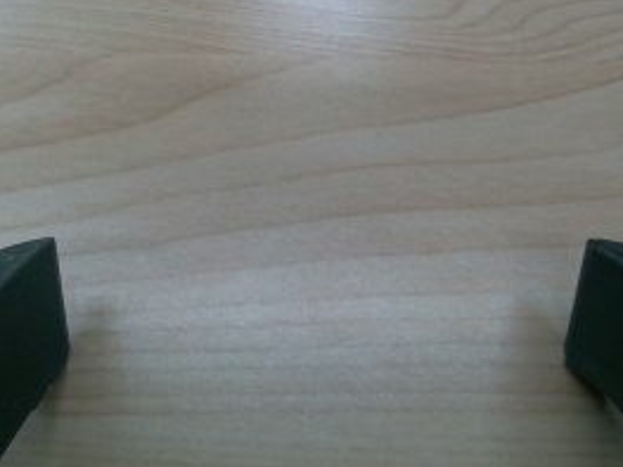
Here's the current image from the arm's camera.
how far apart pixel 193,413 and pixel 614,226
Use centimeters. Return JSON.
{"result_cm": 9.4}
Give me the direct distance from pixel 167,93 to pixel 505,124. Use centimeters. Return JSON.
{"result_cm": 8.0}
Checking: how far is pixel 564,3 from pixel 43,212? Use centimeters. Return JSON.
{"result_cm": 14.3}
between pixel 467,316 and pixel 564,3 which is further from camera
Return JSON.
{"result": "pixel 564,3"}
